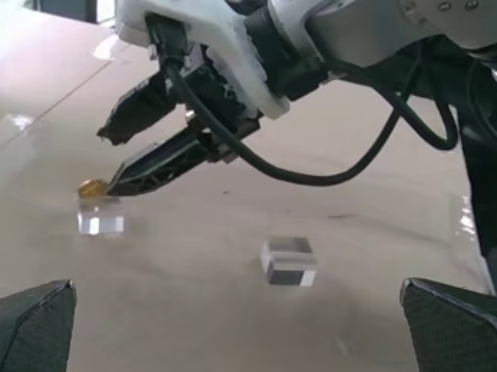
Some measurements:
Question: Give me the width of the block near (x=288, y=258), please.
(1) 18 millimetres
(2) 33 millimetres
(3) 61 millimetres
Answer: (2)

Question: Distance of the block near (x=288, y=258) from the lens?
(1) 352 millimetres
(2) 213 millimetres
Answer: (1)

